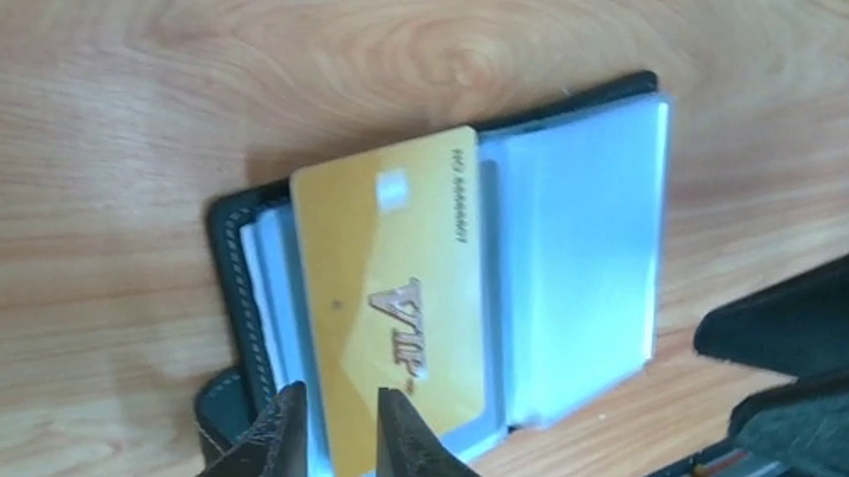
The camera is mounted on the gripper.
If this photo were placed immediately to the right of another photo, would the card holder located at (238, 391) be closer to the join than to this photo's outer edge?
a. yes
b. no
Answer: a
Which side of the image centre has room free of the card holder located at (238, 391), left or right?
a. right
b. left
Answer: a
